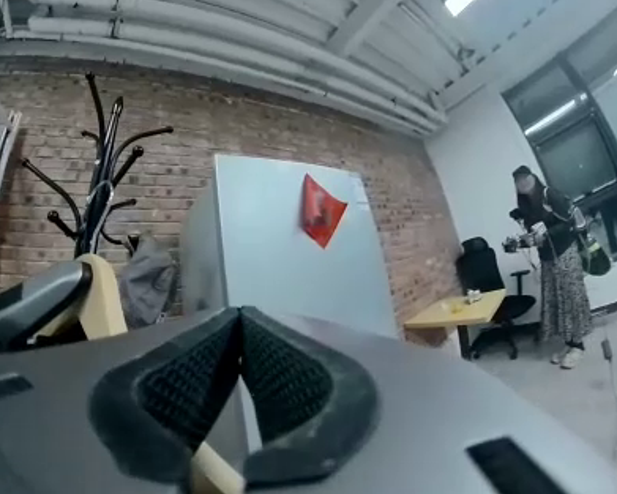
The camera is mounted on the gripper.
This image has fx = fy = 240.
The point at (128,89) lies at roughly 0.87 meters from the camera.
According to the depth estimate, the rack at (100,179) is 0.40 meters from the camera.
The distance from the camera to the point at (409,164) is 2.51 meters.
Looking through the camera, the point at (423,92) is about 2.47 meters away.
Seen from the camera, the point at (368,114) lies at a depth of 2.12 meters.
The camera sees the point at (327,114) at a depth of 1.87 meters.
